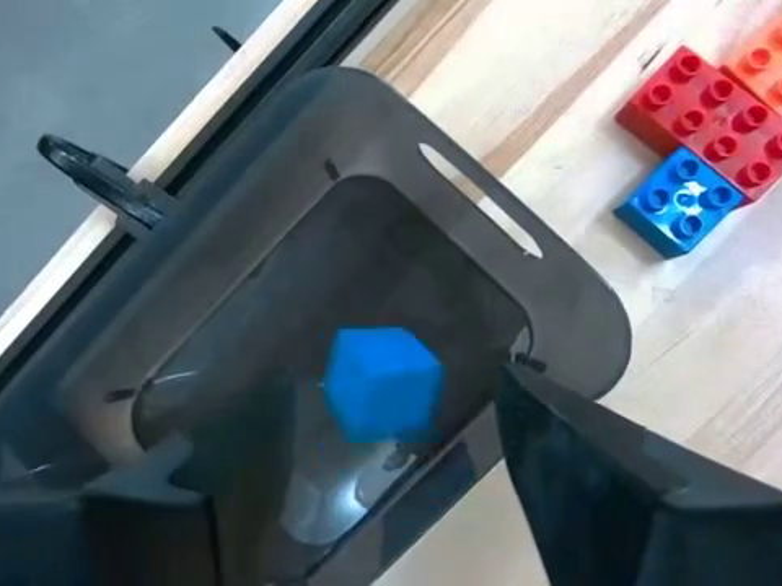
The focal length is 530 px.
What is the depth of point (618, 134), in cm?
23.4
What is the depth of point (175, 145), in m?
0.26
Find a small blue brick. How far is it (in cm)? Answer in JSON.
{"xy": [685, 197], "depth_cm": 21.1}
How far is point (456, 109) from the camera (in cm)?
24.6
